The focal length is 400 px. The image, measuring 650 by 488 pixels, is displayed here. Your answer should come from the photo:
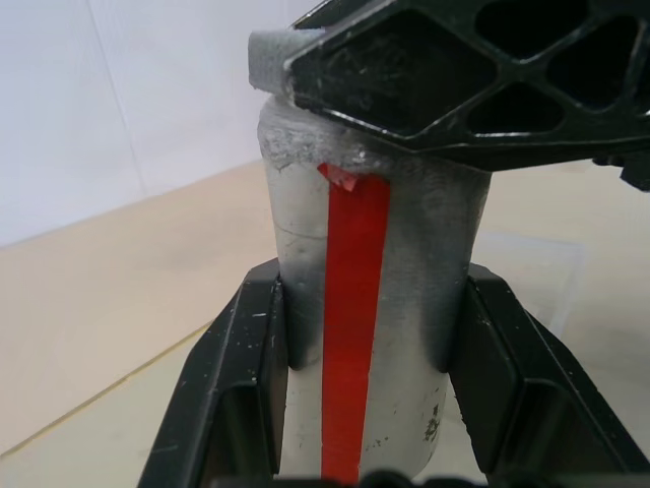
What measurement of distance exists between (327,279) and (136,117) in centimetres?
60.1

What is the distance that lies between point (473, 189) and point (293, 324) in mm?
43

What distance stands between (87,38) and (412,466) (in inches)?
24.05

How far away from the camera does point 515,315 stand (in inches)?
2.79

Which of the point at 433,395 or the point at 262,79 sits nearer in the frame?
the point at 262,79

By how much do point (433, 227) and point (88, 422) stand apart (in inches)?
9.11

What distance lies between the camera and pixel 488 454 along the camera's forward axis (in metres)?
0.068

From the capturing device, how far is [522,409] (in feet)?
0.202

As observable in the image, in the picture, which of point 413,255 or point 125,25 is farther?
point 125,25

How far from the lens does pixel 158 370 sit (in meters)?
0.249

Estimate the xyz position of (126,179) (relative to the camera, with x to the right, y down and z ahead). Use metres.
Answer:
(-0.289, -0.096, 0.578)

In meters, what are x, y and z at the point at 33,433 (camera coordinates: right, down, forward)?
(-0.157, 0.101, 0.212)

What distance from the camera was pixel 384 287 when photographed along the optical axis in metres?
0.068

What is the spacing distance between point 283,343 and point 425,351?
0.028 metres

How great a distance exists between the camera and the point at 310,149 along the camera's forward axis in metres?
0.061

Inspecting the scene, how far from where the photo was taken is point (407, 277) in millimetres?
68

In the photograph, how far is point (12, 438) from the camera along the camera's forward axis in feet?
0.688

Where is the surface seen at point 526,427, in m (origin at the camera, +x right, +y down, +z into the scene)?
(0.032, 0.029, 0.063)

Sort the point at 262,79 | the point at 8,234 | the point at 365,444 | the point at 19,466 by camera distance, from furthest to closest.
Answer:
the point at 8,234 → the point at 19,466 → the point at 365,444 → the point at 262,79

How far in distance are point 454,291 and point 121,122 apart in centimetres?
60.0

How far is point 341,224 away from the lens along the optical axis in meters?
0.065

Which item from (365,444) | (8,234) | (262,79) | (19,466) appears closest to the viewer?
(262,79)
